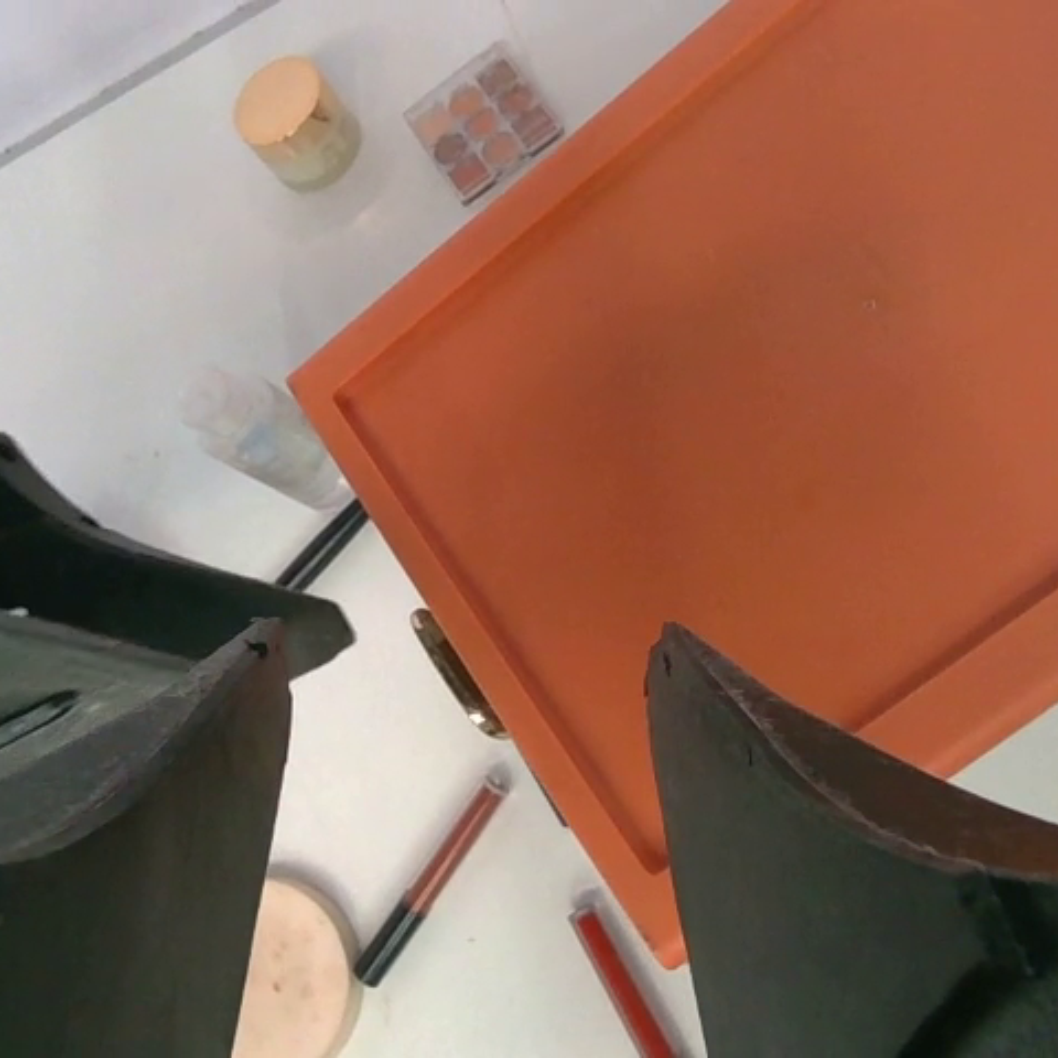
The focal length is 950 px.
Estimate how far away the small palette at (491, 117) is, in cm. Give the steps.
Actual size ≈ 6.6 cm
Edge pixels: (433, 162), (533, 86)
Size in the image = √((533 - 433)² + (162 - 86)²) = 126 px
Depth = focal length × actual size / size in the image = 950 × 6.6 / 126 = 49.8 cm
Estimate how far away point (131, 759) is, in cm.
9.1
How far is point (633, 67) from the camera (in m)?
0.485
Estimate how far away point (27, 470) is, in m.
0.260
